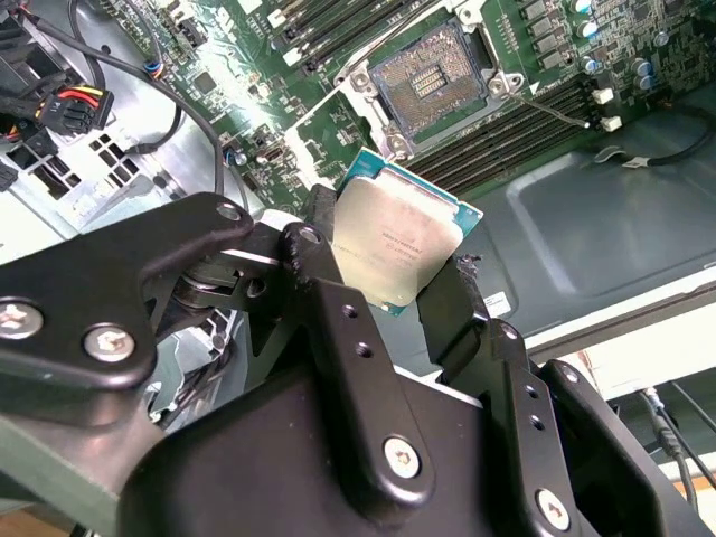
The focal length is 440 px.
**Question:** Point 655,272 or point 171,207, which one's closer?
a) point 171,207
b) point 655,272
**Answer:** a)

**Question:** closer to camera: point 281,31 or point 68,303?
a) point 281,31
b) point 68,303
**Answer:** b)

**Question:** How far away does point 260,17 sit from the point where this was shot?
a) 54.9 cm
b) 25.7 cm
c) 117.1 cm
**Answer:** b)

